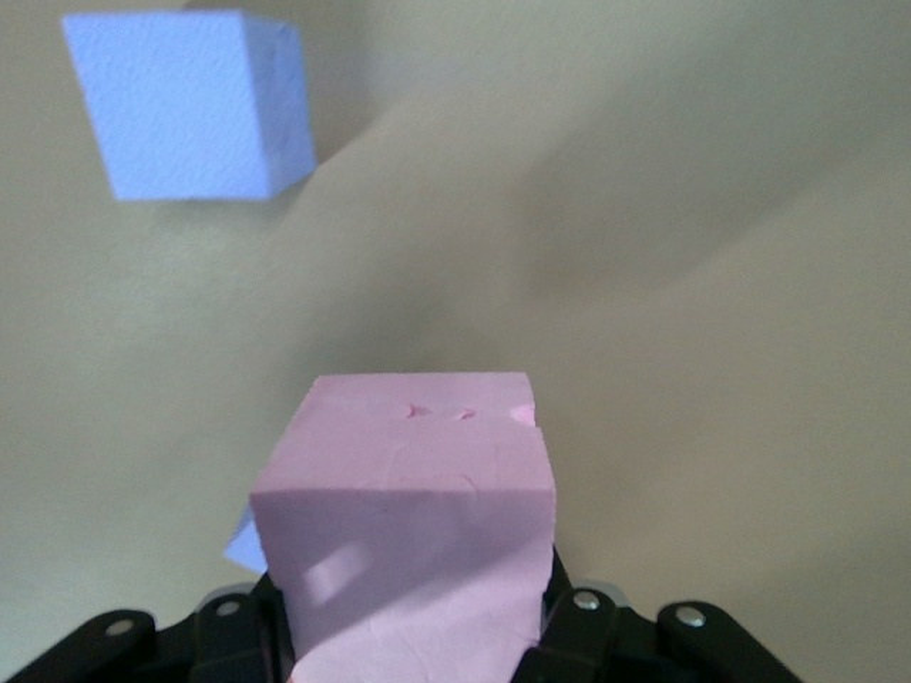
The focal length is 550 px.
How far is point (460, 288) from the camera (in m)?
0.28
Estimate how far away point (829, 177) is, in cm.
25.0
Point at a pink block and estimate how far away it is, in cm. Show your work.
Position in the image: (403, 498)
Opposite edges: (258, 527), (554, 527)
Span in the image = 554 - 258 = 296 px
Physical span: about 6.3 cm
Distance = focal length * physical span / span in the image = 550 * 6.3 / 296 = 11.7 cm
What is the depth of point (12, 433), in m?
0.33
